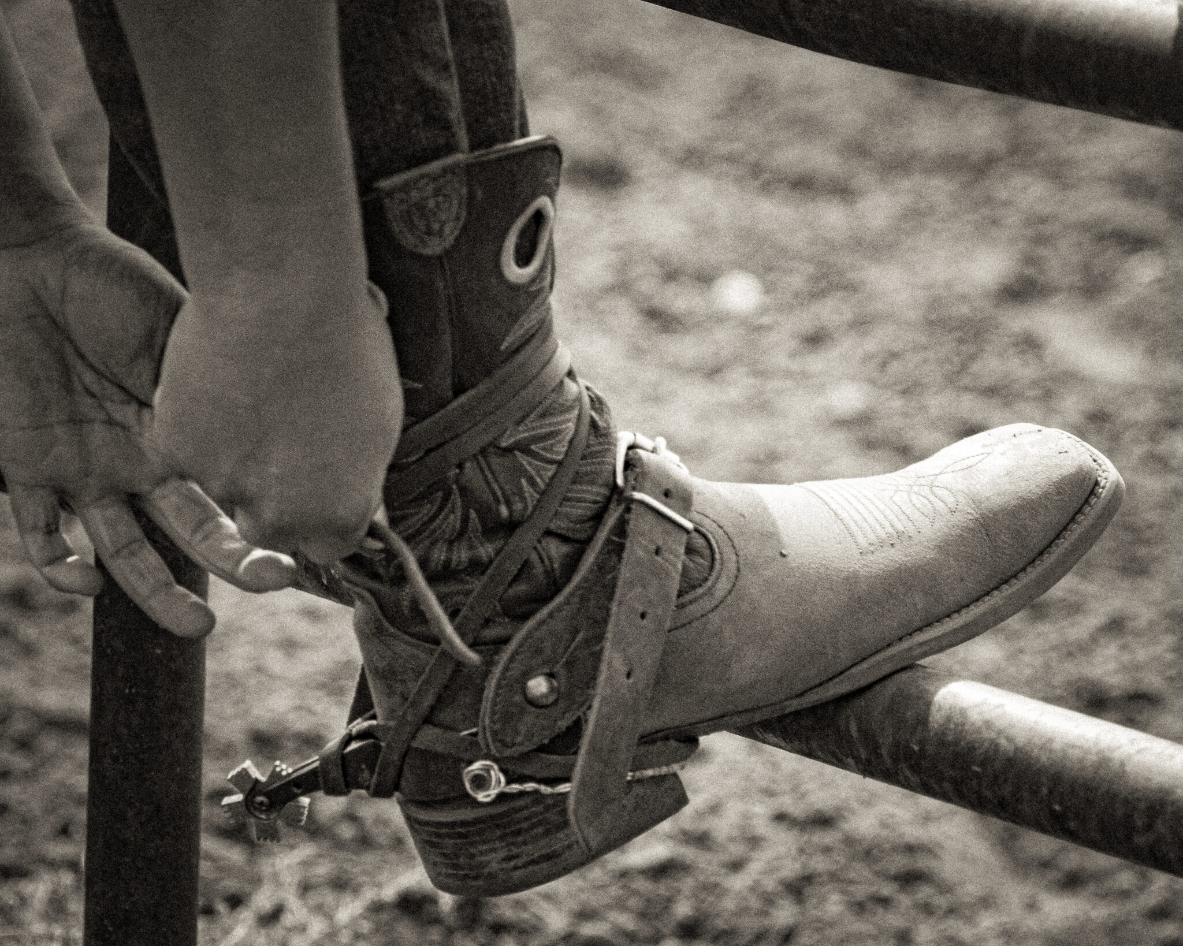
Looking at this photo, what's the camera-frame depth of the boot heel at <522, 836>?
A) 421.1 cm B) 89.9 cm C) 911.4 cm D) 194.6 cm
B
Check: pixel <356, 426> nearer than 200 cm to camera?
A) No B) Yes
B
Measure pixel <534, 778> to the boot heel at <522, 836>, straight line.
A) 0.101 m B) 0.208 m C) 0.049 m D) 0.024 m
D
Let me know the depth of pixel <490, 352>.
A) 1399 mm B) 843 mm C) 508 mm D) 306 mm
B
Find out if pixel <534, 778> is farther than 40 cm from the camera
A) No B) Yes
B
